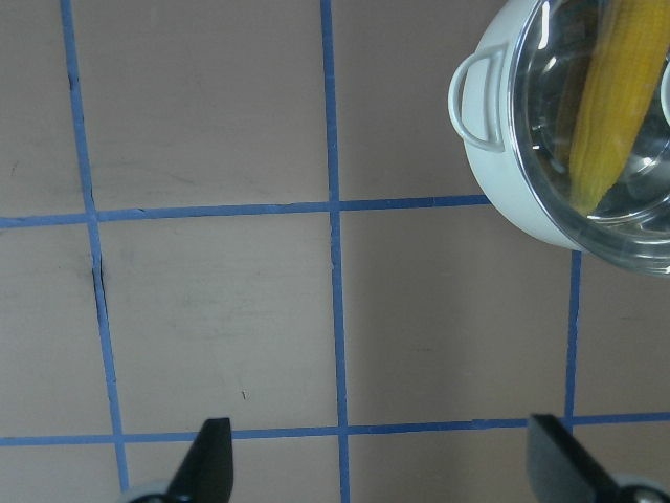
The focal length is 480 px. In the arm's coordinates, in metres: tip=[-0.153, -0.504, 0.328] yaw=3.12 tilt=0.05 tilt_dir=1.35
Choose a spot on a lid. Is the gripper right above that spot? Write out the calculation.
Lid: pixel (589, 100)
Spot straight below the gripper: (353, 260)
Gap right in the picture ~ 0.187 m
Gap up in the picture ~ 0.142 m
Picture right, in the arm's axes = (cos(yaw), sin(yaw)) = (cos(3.12), sin(3.12)) = (-1.000, 0.022)
Picture up, in the arm's axes = (-sin(yaw), cos(yaw)) = (-0.022, -1.000)
Move = gap right * picture right + gap up * picture up = 0.187 * (-1.000, 0.022) + 0.142 * (-0.022, -1.000) = (-0.190, -0.138) m
Goal = tip + move = (-0.153, -0.504) + (-0.190, -0.138) = (-0.343, -0.642) m
Distance to move = sqrt((-0.190)**2 + (-0.138)**2) = 0.235 m
Lined up (within 0.02 m)? 0.235 >= 0.02, so no
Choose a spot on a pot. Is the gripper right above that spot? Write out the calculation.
Pot: pixel (515, 93)
Spot straight below the gripper: (353, 260)
Gap right in the picture ~ 0.108 m
Gap up in the picture ~ 0.137 m
Picture right, in the arm's axes = (cos(yaw), sin(yaw)) = (cos(3.12), sin(3.12)) = (-1.000, 0.022)
Picture up, in the arm's axes = (-sin(yaw), cos(yaw)) = (-0.022, -1.000)
Move = gap right * picture right + gap up * picture up = 0.108 * (-1.000, 0.022) + 0.137 * (-0.022, -1.000) = (-0.111, -0.135) m
Goal = tip + move = (-0.153, -0.504) + (-0.111, -0.135) = (-0.264, -0.639) m
Distance to move = sqrt((-0.111)**2 + (-0.135)**2) = 0.175 m
Lined up (within 0.02 m)? 0.175 >= 0.02, so no
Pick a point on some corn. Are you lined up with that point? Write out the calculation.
Corn: pixel (633, 39)
Spot straight below the gripper: (353, 260)
Gap right in the picture ~ 0.209 m
Gap up in the picture ~ 0.184 m
Picture right, in the arm's axes = (cos(yaw), sin(yaw)) = (cos(3.12), sin(3.12)) = (-1.000, 0.022)
Picture up, in the arm's axes = (-sin(yaw), cos(yaw)) = (-0.022, -1.000)
Move = gap right * picture right + gap up * picture up = 0.209 * (-1.000, 0.022) + 0.184 * (-0.022, -1.000) = (-0.213, -0.179) m
Goal = tip + move = (-0.153, -0.504) + (-0.213, -0.179) = (-0.366, -0.683) m
Distance to move = sqrt((-0.213)**2 + (-0.179)**2) = 0.278 m
Lined up (within 0.02 m)? 0.278 >= 0.02, so no
